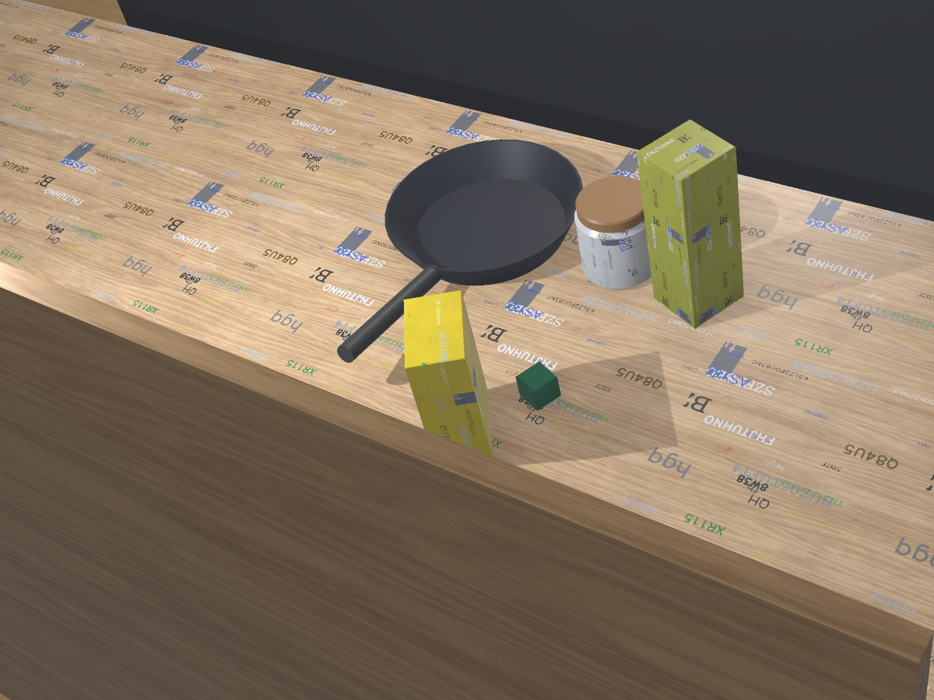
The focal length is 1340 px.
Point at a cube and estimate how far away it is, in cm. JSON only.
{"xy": [538, 386], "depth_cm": 138.6}
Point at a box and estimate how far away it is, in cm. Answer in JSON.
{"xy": [692, 222], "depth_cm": 134.1}
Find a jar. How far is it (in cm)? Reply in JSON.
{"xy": [612, 232], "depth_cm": 144.7}
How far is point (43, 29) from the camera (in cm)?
217.2
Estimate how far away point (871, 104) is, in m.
1.735
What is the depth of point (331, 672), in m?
1.166
